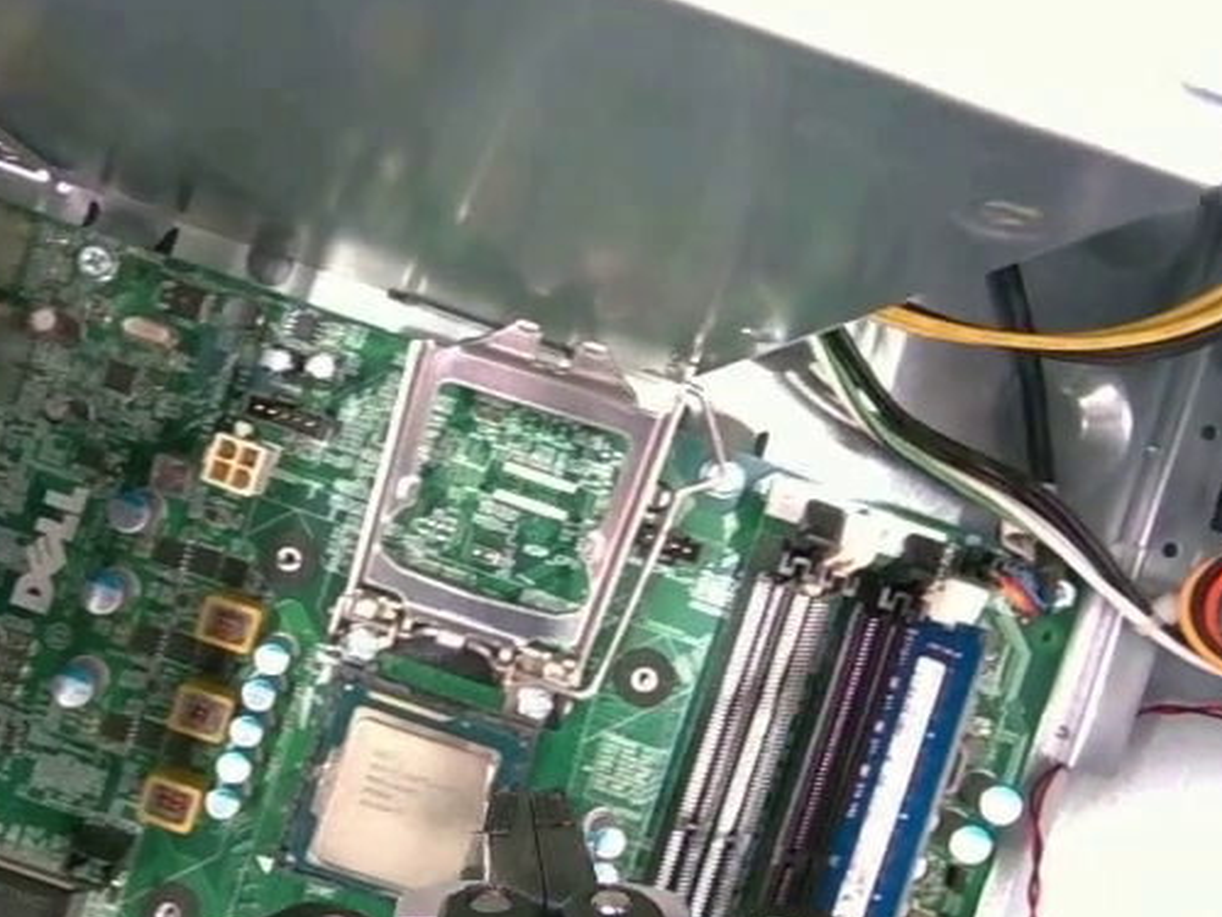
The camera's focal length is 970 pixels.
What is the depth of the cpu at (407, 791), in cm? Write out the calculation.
Physical size ≈ 3.3 cm
Endpoints: (377, 883), (429, 728)
Size in pixels = sqrt((429 - 377)^2 + (883 - 728)^2) = 163 px
Depth = focal length * physical size / size in pixels = 970 * 3.3 / 163 = 19.6 cm
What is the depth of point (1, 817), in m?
0.19
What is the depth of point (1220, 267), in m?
0.21
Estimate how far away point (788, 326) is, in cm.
12.0
